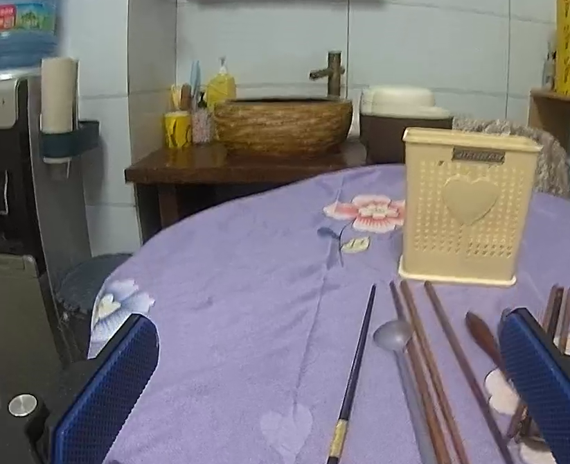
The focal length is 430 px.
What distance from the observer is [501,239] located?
40.3 cm

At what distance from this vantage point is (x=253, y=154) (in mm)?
1070

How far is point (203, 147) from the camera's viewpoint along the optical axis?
126.6 cm

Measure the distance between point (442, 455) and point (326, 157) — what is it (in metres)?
0.899

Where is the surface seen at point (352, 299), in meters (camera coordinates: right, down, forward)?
(0.066, 0.067, 0.414)

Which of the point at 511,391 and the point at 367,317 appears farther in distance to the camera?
the point at 367,317

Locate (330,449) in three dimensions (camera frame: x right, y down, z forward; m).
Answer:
(0.025, 0.137, 0.241)

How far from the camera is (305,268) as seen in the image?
0.478 meters

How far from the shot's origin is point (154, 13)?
1.116m

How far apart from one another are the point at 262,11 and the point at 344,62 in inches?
13.03

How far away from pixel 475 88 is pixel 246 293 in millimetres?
1281

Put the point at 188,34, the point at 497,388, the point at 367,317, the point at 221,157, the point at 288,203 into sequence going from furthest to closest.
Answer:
the point at 188,34
the point at 221,157
the point at 288,203
the point at 367,317
the point at 497,388

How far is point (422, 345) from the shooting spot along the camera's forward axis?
0.337 meters

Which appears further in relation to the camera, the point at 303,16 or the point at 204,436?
the point at 303,16

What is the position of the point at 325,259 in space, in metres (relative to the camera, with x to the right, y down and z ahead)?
(0.048, 0.033, 0.498)

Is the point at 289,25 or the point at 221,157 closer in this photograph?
the point at 221,157

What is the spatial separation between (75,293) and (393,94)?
886 millimetres

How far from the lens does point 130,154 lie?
1.072 m

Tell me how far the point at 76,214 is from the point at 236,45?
0.757 meters

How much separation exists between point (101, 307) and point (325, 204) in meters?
0.405

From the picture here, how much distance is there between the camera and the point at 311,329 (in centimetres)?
36.9

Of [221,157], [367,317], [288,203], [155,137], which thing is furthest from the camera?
[155,137]

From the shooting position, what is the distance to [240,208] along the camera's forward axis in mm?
675
